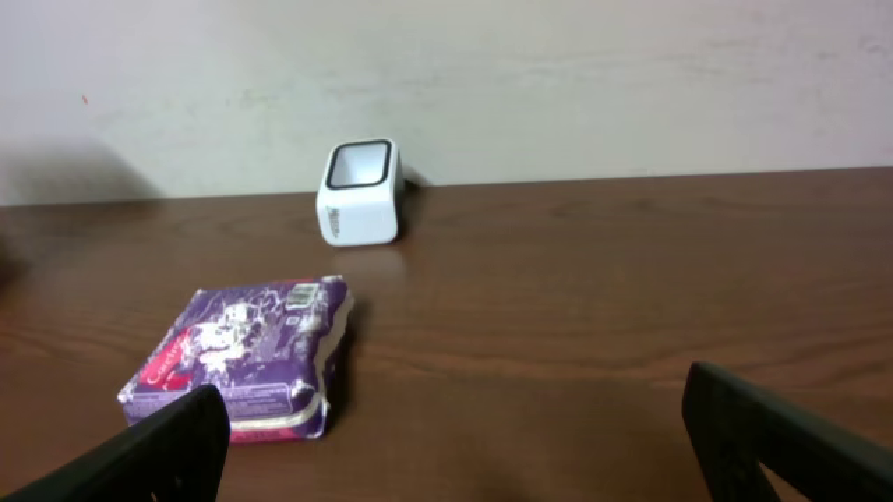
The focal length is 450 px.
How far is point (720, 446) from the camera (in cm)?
8.3
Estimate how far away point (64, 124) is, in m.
0.704
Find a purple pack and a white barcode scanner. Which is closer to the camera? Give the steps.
Purple pack: at (253, 339), depth ≈ 30.0 cm
White barcode scanner: at (360, 187), depth ≈ 49.5 cm
Comparison: 30.0 < 49.5
Closer to the camera: purple pack
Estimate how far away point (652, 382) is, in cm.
30.1
